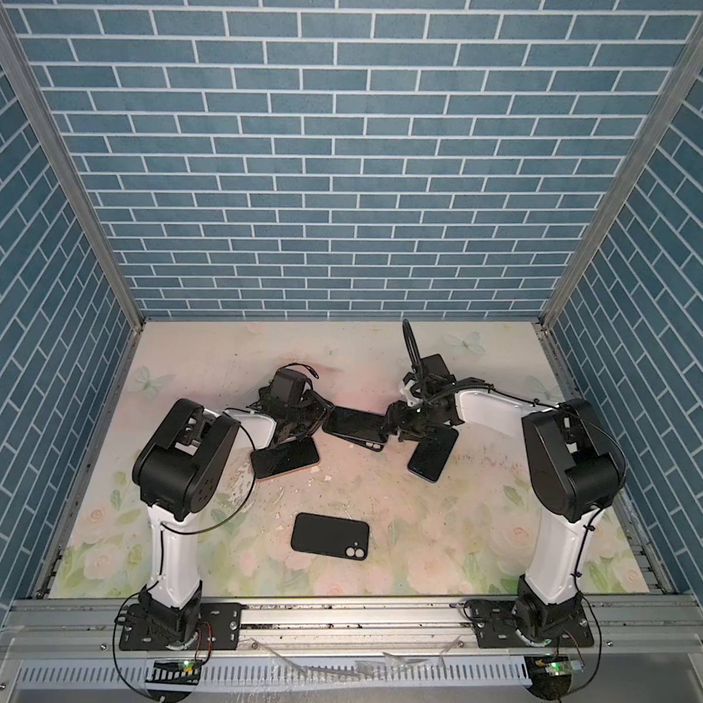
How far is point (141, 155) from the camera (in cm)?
90.9
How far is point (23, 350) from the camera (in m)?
0.798
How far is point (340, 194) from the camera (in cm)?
97.5
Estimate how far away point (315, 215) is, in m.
1.020
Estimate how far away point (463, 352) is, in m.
1.177
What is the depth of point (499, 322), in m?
1.269
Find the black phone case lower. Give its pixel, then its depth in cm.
(314, 533), 85.4 cm
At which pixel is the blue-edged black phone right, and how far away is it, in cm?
(427, 462), 96.7 cm
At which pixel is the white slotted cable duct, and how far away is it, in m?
(26, 675), 0.712 m
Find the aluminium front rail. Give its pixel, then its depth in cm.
(19, 628), 75.7 cm
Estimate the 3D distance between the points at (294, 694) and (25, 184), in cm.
102.0
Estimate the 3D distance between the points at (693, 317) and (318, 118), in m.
0.794
